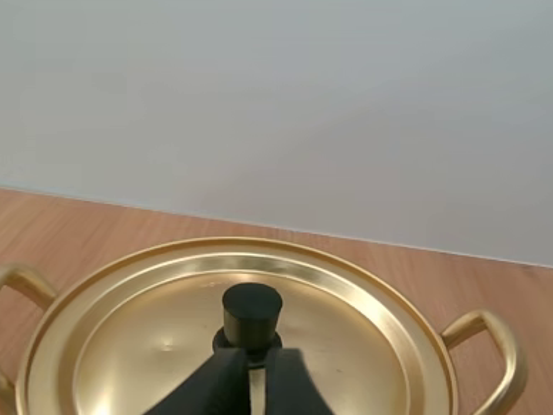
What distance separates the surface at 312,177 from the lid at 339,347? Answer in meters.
0.205 m
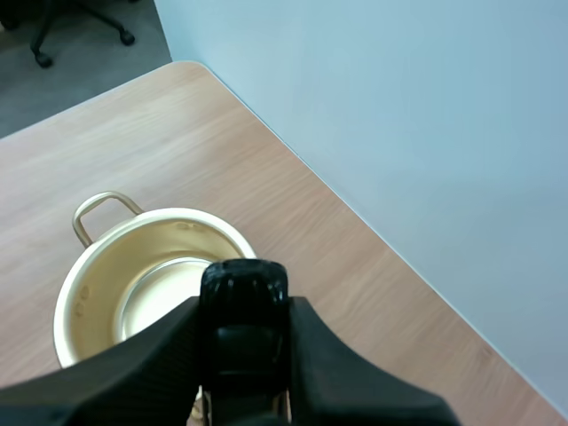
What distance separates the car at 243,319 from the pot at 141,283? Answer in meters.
0.269 m
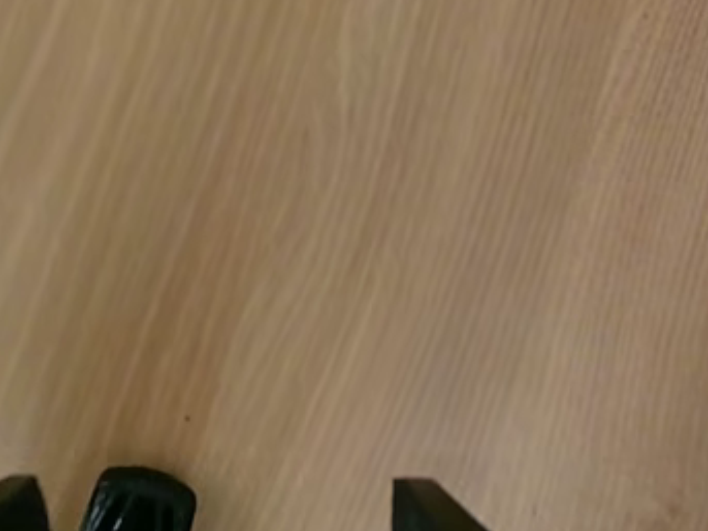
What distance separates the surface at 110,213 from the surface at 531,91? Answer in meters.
0.130 m
